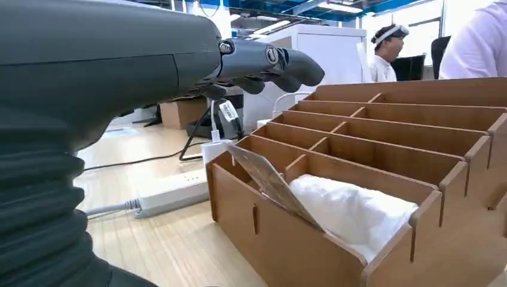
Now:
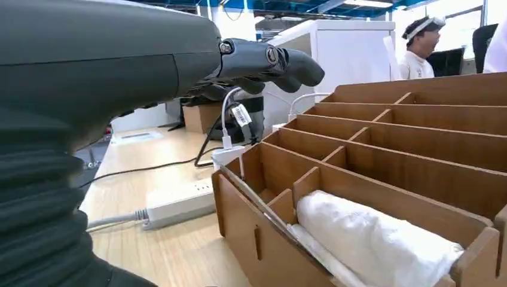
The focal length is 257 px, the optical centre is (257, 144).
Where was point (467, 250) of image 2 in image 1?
[420, 206]
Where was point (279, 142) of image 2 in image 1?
[267, 135]
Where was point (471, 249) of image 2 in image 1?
[423, 205]
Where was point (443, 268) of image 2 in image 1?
[405, 218]
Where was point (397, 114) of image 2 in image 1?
[370, 111]
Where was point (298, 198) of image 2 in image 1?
[289, 180]
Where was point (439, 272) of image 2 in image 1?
[402, 221]
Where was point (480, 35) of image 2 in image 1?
[437, 46]
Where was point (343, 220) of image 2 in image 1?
[329, 194]
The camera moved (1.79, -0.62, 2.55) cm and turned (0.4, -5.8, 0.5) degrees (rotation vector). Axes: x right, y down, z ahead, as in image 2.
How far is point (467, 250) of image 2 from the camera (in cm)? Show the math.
Match in image 1: (420, 206)
Lens distortion: small
With the camera's turn undone = (420, 206) rotated by (-0.4, 5.8, -0.5) degrees = (460, 211)
Disparity in y = 211 - 250 = -39 px
Pixels from centre = 211 - 144 = 67 px
Depth = (focal length * move down - pixels from centre * move ahead) / disparity = (257 * (-0.62) - 67 * 2.55) / (-39) = (-159.34 - 170.85) / (-39) = -330.19 / (-39) = 8.5 cm
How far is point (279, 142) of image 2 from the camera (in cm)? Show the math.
Match in image 1: (267, 135)
Lens distortion: small
With the camera's turn undone = (267, 135) rotated by (-0.4, 5.8, -0.5) degrees = (293, 137)
Disparity in x = 293 - 279 = 14 px
Pixels from centre = 293 - 257 = 36 px
Depth = (focal length * move right - pixels from centre * move ahead) / disparity = (257 * 1.79 - 36 * 2.55) / 14 = (460.03 - 91.8) / 14 = 368.23 / 14 = 26.3 cm
